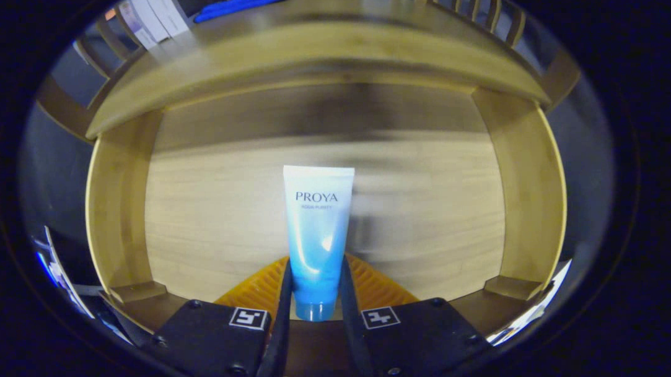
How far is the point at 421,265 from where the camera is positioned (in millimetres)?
173

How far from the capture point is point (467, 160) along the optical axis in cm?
19.8

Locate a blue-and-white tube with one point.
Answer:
(316,232)

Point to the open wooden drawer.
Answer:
(115, 201)

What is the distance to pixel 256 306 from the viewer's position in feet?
0.229

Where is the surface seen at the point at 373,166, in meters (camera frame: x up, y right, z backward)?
(0.025, 0.039, -0.196)

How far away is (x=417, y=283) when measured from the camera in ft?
0.551

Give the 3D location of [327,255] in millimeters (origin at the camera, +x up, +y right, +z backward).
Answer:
(-46, -4, -114)

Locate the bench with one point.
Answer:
[313,46]

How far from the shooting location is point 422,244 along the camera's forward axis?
17.8cm

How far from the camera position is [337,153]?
19.9 cm

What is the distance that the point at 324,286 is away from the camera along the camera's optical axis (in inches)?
4.56

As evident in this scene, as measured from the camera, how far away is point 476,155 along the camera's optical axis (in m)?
0.200

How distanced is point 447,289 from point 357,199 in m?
0.158
